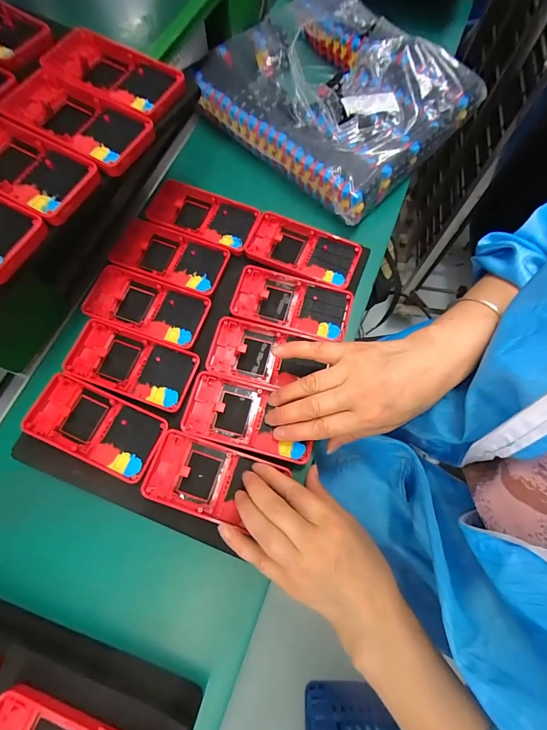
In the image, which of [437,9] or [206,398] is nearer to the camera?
[206,398]

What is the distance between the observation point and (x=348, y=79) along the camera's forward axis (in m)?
0.45

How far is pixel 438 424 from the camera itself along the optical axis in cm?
30.4

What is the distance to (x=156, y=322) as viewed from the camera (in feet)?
1.14

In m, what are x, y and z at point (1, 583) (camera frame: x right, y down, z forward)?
(-0.241, 0.193, 0.297)

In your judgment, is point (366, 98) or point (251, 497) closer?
point (251, 497)

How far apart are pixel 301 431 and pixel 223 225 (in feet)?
0.83

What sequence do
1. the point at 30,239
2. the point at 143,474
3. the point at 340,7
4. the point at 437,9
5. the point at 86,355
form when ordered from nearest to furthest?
the point at 30,239 → the point at 143,474 → the point at 86,355 → the point at 340,7 → the point at 437,9

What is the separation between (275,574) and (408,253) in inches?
46.90

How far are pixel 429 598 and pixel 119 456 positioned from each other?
0.33m

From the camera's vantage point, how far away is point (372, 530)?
1.128 feet

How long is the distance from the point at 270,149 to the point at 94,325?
0.30m

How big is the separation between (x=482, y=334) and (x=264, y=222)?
10.16 inches

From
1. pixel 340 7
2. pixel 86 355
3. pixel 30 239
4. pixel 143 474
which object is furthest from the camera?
pixel 340 7

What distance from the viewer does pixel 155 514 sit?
29.9cm

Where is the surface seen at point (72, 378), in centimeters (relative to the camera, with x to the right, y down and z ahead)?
(-19.4, 1.3, 32.3)

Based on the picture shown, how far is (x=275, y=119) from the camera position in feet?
1.34

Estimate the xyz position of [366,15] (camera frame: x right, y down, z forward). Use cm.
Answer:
(13.2, -49.3, 47.5)

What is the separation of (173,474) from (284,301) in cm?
20.8

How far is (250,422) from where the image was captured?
1.059 feet

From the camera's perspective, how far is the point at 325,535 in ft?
0.83

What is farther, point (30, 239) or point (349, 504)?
point (349, 504)

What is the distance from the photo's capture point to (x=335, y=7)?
0.47 meters
